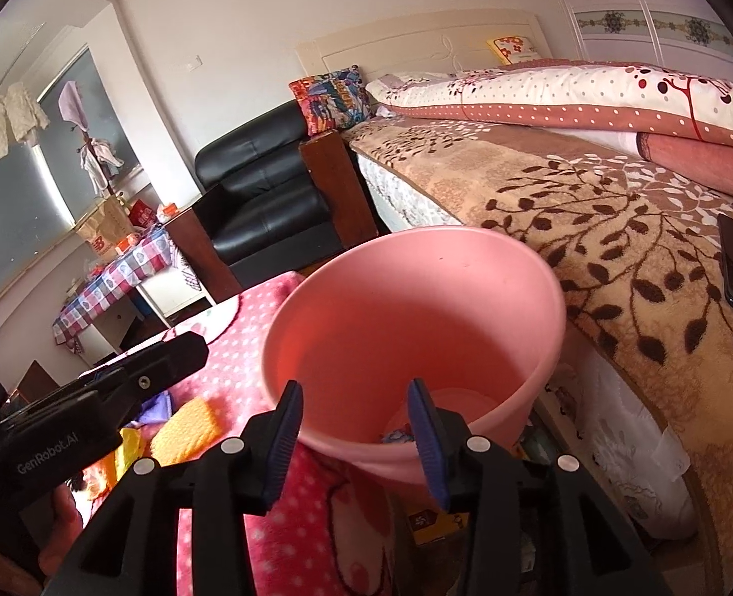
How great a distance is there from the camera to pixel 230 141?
1.548m

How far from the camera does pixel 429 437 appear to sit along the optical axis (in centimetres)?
8.7

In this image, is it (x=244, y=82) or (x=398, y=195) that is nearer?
(x=398, y=195)

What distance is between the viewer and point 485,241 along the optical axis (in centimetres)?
25.6

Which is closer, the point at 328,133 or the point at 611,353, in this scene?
the point at 611,353

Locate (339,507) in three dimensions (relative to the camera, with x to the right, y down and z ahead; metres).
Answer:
(-0.020, 0.162, 0.199)

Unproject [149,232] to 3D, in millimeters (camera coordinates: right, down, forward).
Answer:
(-1247, -392, 1432)

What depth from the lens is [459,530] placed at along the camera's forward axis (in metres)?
0.261

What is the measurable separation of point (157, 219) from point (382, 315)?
7.173 ft

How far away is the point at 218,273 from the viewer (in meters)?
1.389

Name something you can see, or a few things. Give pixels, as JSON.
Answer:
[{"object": "small scrap", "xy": [396, 434]}]

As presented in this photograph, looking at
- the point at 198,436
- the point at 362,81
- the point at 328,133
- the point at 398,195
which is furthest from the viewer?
the point at 362,81

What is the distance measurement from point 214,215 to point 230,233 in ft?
0.631

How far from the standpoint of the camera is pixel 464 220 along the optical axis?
0.395 m

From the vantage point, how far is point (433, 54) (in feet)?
4.753

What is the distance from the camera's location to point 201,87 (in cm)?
141.4

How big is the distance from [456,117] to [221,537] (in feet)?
3.090

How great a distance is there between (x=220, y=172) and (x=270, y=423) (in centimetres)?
190.2
